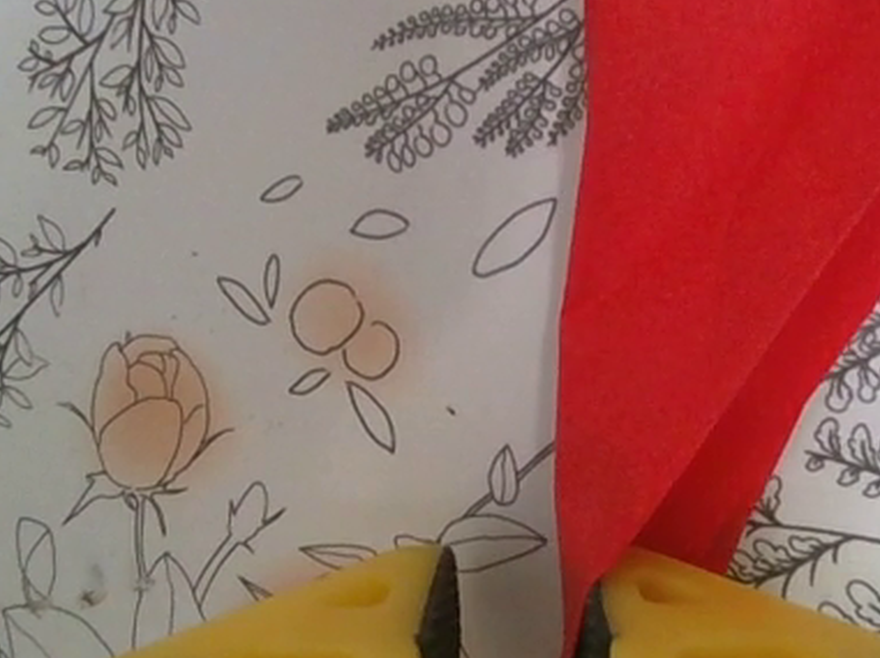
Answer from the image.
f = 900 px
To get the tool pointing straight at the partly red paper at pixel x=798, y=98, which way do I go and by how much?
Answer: right: 1.0 inches, up: 1.9 inches
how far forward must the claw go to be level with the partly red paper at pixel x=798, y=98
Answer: ~0.5 inches
